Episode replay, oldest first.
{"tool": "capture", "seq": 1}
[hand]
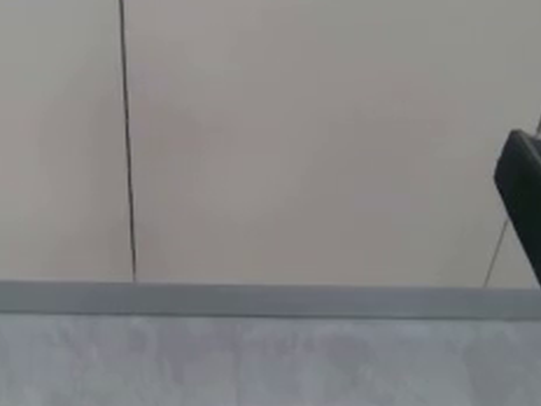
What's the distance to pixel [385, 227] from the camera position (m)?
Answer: 0.897
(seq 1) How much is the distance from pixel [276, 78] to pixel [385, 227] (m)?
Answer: 0.246
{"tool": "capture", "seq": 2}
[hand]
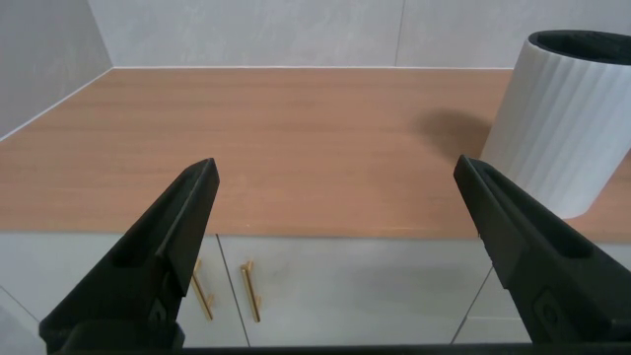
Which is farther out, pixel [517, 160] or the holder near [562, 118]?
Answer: pixel [517, 160]
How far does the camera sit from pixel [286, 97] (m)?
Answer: 0.739
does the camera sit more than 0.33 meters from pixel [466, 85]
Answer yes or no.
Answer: yes
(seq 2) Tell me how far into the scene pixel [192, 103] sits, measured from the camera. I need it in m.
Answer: 0.715
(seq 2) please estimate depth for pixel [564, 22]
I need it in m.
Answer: 0.816
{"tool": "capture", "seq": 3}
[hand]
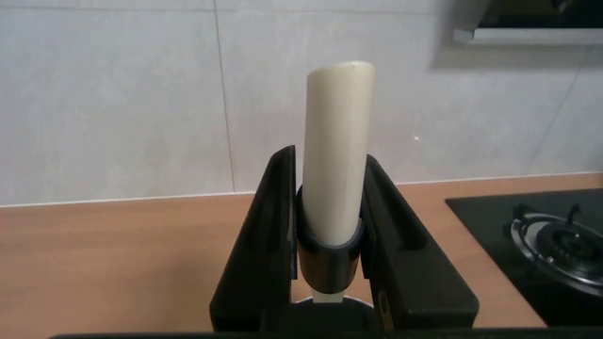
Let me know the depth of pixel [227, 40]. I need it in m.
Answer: 0.574
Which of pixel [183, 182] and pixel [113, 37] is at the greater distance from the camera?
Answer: pixel [183, 182]
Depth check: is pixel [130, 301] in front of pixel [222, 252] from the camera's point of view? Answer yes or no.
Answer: yes
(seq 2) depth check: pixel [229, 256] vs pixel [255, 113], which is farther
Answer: pixel [255, 113]
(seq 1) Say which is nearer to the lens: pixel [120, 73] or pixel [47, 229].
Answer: pixel [120, 73]
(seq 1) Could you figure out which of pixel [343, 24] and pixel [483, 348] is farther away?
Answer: pixel [483, 348]
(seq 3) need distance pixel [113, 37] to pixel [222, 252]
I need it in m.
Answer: 0.440
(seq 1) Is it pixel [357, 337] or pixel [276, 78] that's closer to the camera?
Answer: pixel [276, 78]
